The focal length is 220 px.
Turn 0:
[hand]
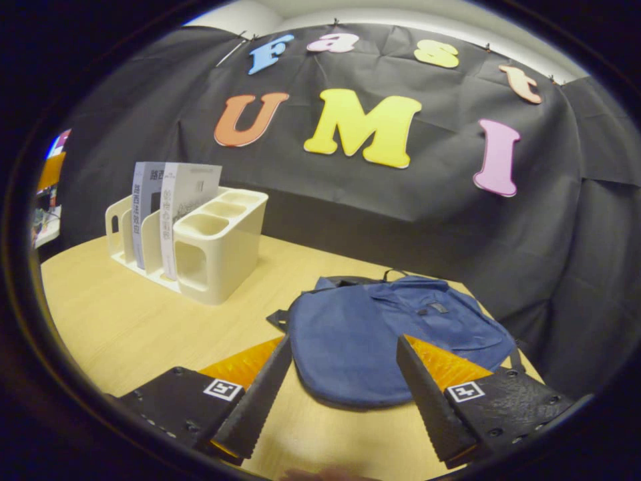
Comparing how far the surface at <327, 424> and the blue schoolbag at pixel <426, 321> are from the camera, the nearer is the surface at <327, 424>.
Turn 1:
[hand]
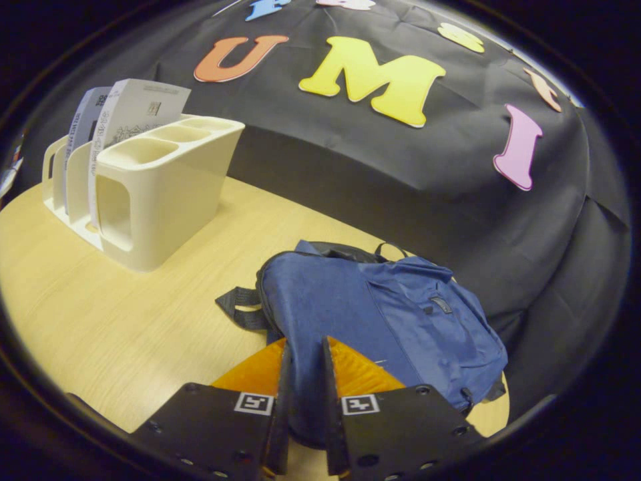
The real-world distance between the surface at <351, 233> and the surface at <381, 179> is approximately 18.1 cm.
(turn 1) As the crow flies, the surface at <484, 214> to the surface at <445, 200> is 13.9 cm.
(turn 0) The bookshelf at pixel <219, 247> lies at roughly 31.8 cm from the camera.
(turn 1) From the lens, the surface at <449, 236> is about 56.9 cm away.
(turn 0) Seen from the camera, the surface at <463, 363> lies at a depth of 7.9 cm.
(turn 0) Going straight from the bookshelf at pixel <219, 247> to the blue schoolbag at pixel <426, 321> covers 37.2 cm.
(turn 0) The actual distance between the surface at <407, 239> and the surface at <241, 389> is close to 68.1 cm.
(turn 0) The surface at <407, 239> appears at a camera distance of 66.5 cm.
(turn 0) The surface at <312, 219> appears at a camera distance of 74.2 cm.
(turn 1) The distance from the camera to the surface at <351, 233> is 58.4 cm.
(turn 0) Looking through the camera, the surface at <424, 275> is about 68.6 cm away.
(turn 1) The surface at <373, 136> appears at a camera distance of 50.2 cm.
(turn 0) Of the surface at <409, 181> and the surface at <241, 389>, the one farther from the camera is the surface at <409, 181>.
